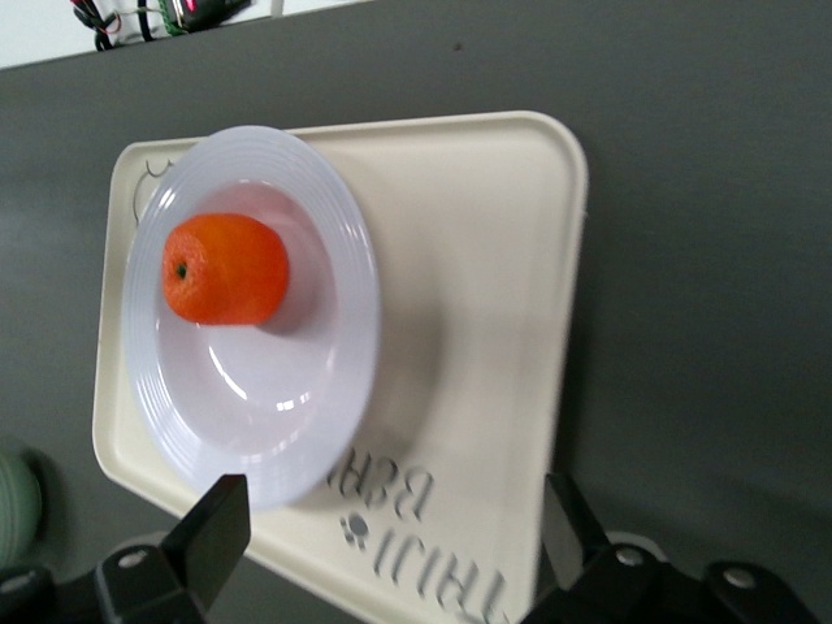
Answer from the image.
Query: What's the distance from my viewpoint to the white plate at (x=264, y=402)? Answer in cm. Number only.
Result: 32.8
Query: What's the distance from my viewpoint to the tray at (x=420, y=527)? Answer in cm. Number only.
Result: 26.7
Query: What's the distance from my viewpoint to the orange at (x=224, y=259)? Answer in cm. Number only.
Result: 26.5
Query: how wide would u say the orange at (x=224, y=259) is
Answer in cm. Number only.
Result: 6.8
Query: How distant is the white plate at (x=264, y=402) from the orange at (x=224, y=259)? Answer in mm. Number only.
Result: 107
